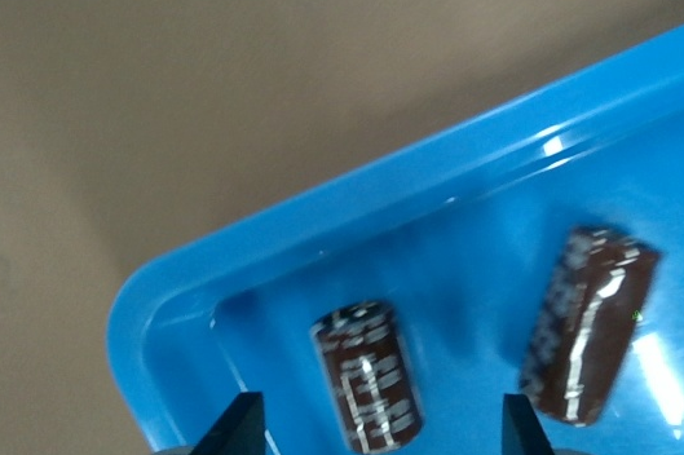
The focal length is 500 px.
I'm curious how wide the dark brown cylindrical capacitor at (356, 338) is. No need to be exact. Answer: Approximately 3 cm
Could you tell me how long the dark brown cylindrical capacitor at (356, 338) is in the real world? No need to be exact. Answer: Approximately 5 cm
